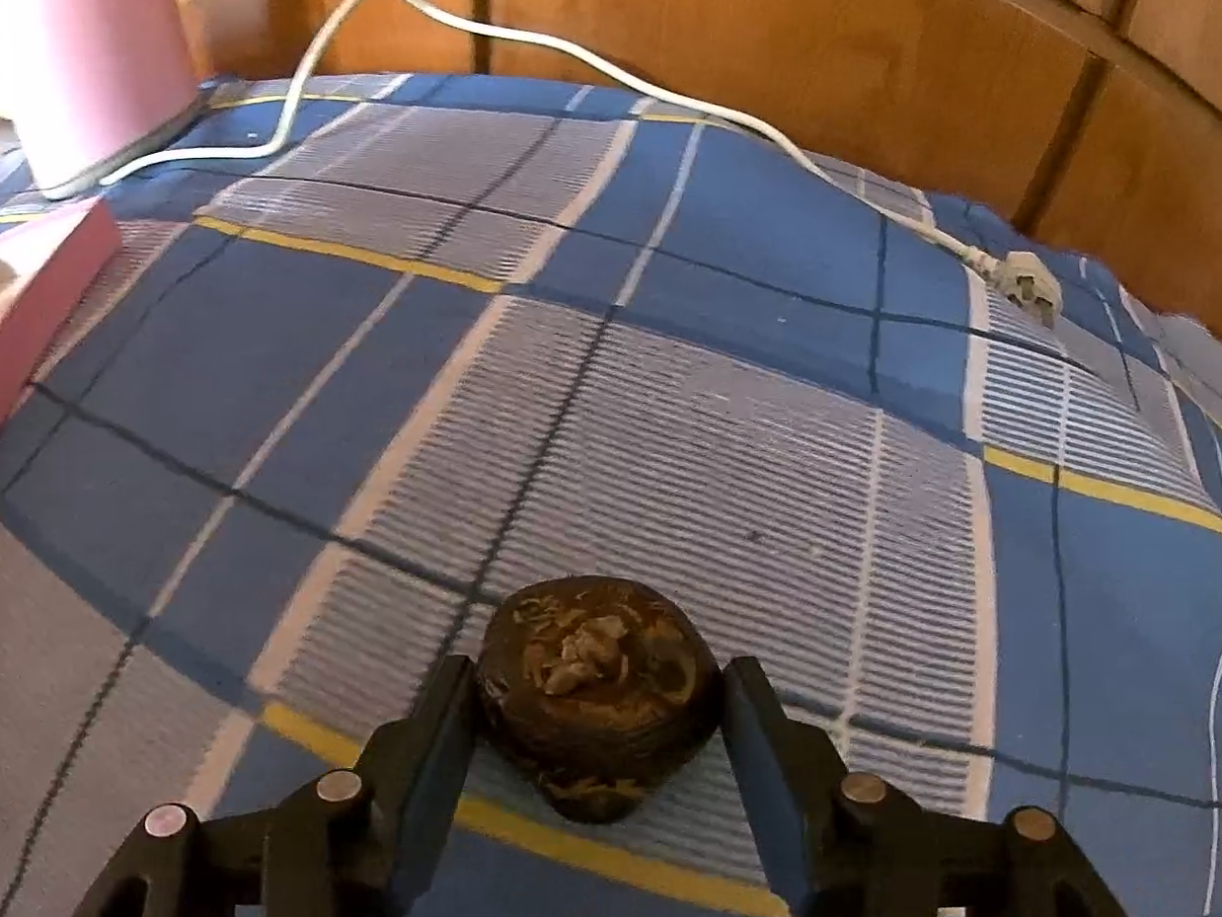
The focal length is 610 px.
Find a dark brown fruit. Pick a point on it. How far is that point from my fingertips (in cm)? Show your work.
Where the fingertips would meet: pixel (604, 674), depth ≈ 12.9 cm
Dark brown fruit: pixel (598, 680), depth ≈ 10.4 cm
Forward = object depth − fingertip depth = 10.4 − 12.9 = -2.5 cm
Right of the fingertips ≈ -0.1 cm
Down from the fingertips ≈ -0.6 cm
Total distance = √(forward² + right² + down²) = √((-2.5)² + (-0.1)² + (-0.6)²) = 2.6 cm
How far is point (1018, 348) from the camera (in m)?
0.181
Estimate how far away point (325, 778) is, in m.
0.074
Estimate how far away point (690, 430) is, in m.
0.174
